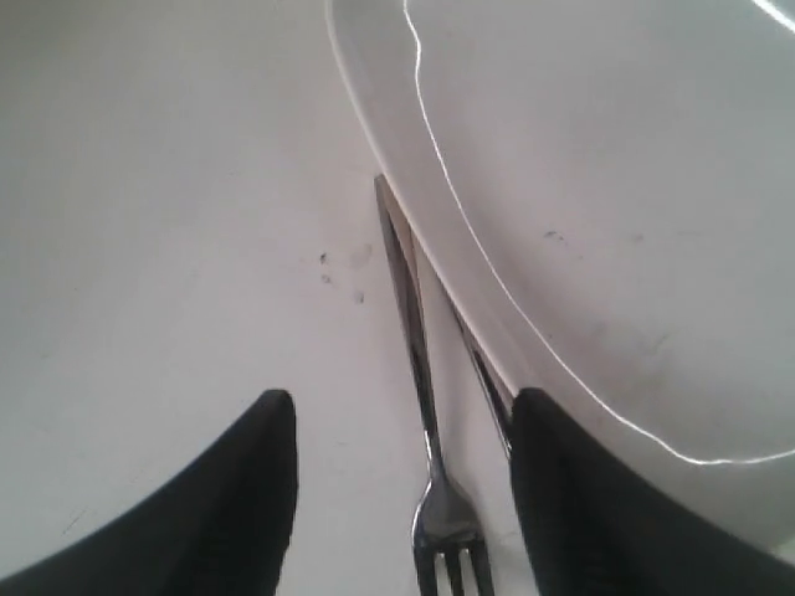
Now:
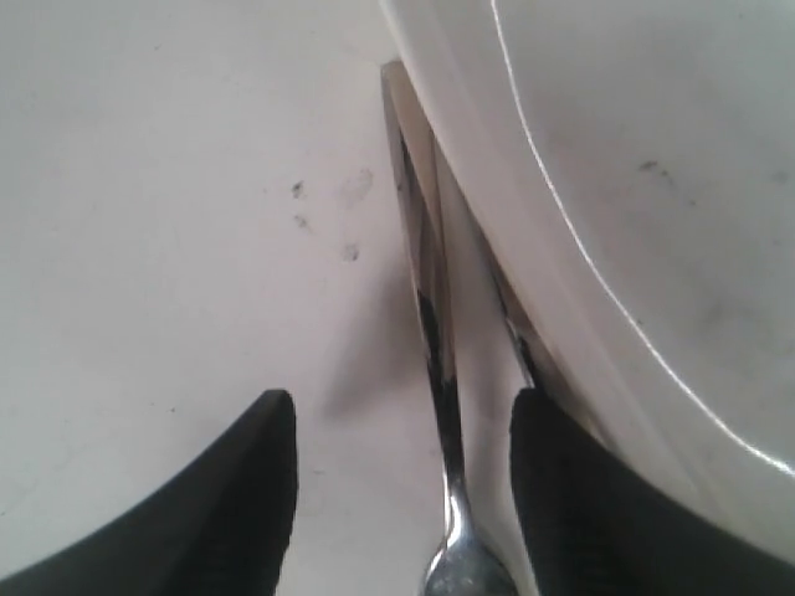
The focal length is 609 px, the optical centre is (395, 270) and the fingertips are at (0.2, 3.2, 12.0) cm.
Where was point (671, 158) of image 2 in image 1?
[566, 226]
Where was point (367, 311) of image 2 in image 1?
[370, 336]
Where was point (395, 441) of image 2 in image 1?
[392, 421]
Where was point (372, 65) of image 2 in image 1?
[368, 178]
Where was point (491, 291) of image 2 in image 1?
[452, 320]
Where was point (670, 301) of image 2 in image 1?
[567, 321]
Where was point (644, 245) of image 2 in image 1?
[549, 285]
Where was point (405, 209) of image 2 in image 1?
[393, 268]
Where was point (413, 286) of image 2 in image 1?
[399, 319]
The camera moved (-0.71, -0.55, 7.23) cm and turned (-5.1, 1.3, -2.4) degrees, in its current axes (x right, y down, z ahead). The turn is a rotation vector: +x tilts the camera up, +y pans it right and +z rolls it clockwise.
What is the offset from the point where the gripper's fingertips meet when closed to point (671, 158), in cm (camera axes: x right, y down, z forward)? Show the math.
Same point in image 1: (566, 226)
Lens distortion: small
Corrected for the turn = (566, 226) rotated by (5.1, -1.3, 2.4) degrees = (556, 178)
Shift in x = 556 − 671 = -115 px
Pixels from centre = 556 − 395 = 161 px
Depth = (focal length × move right − pixels from centre × move ahead) / shift = (609 × (-0.71) − 161 × 7.23) / (-115) = (-432.39 − 1164.03) / (-115) = -1596.42 / (-115) = 13.9 cm
Right of the camera = (x − centre x) × depth / focal length = (671 − 395) × 13.9 / 609 = 6.3 cm
Down from the camera = (y − centre y) × depth / focal length = (158 − 270) × 13.9 / 609 = -2.6 cm
Offset = (right, down, depth) − fingertips = (6.3, -2.6, 13.9) − (0.2, 3.2, 12.0) = (6.1, -5.8, 1.9) cm
Between the fingers? no
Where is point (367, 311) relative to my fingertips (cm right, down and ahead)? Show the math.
Same point in image 1: (370, 336)
Lens distortion: small
Corrected for the turn = (370, 336) rotated by (5.1, -1.3, 2.4) degrees = (355, 280)
Shift in y = 280 − 311 = -31 px
Pixels from centre = 280 − 270 = 10 px
Depth = (focal length × move down − pixels from centre × move ahead) / shift = (609 × (-0.55) − 10 × 7.23) / (-31) = (-334.95 − 72.3) / (-31) = -407.25 / (-31) = 13.1 cm
Right of the camera = (x − centre x) × depth / focal length = (367 − 395) × 13.1 / 609 = -0.6 cm
Down from the camera = (y − centre y) × depth / focal length = (311 − 270) × 13.1 / 609 = 0.9 cm
Offset = (right, down, depth) − fingertips = (-0.6, 0.9, 13.1) − (0.2, 3.2, 12.0) = (-0.8, -2.3, 1.1) cm
Between the fingers? no
